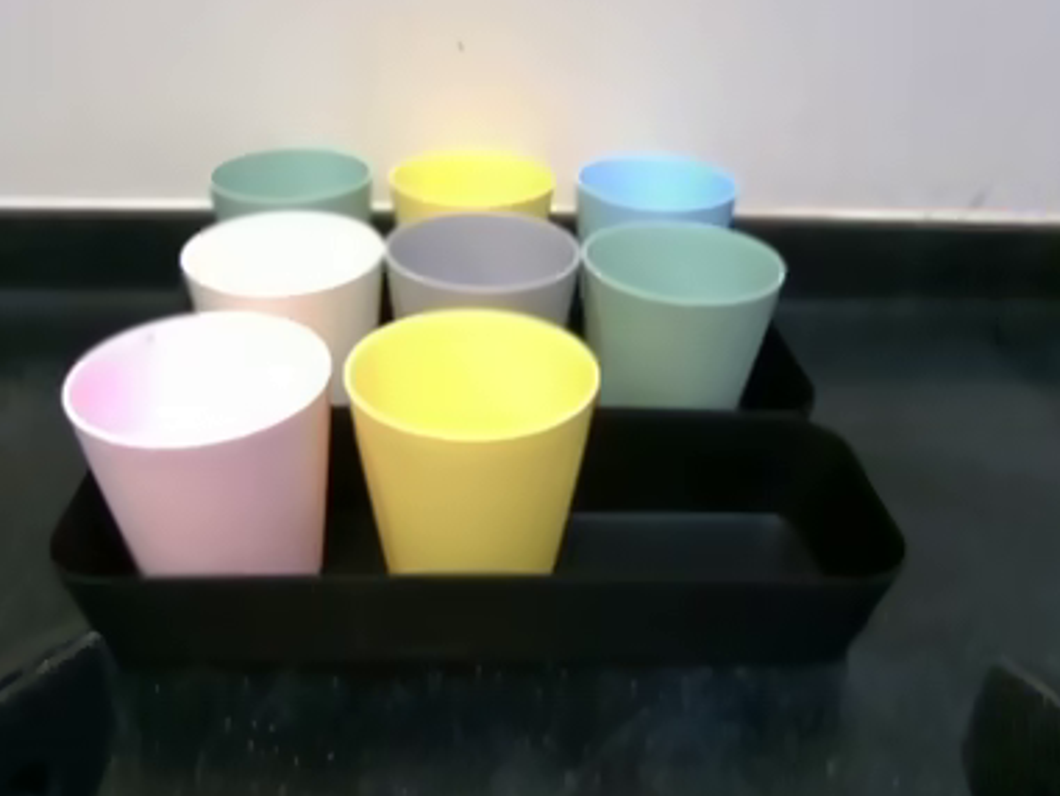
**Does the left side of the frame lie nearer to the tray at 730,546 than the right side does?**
No.

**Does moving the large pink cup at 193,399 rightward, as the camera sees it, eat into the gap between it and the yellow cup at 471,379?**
Yes.

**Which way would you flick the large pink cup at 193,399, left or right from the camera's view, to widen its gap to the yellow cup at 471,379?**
Left.

